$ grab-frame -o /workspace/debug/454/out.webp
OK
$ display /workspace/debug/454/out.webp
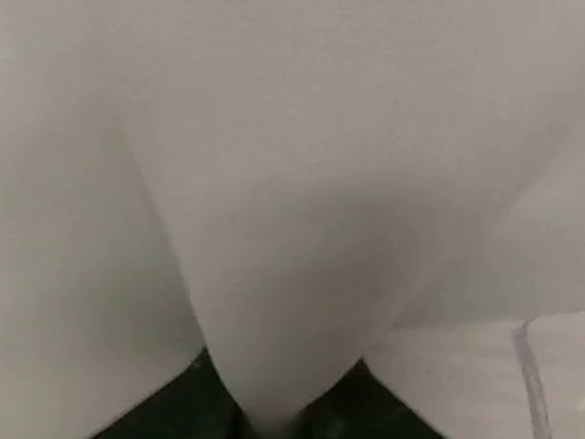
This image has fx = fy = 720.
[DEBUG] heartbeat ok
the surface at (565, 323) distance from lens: 224 mm
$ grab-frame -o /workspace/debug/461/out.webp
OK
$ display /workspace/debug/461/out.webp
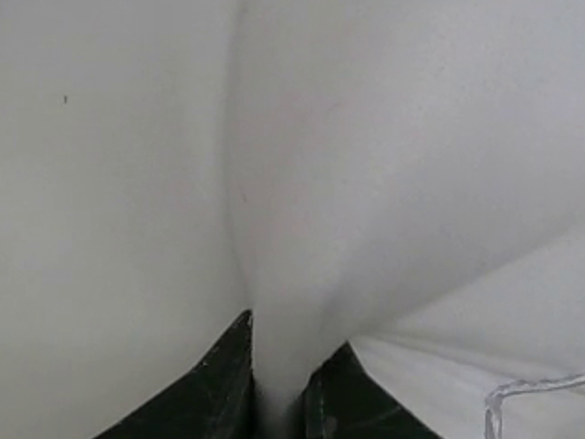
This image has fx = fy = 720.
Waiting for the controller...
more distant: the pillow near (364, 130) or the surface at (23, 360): the surface at (23, 360)
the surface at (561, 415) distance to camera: 314 mm
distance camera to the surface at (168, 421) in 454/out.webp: 89 mm
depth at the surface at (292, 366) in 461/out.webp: 119 mm
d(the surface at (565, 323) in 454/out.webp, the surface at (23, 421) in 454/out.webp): 179 mm
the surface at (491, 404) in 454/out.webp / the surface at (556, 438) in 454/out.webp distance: 25 mm
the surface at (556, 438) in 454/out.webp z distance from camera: 226 mm
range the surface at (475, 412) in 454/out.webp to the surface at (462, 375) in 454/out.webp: 12 mm
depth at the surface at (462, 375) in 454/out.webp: 224 mm
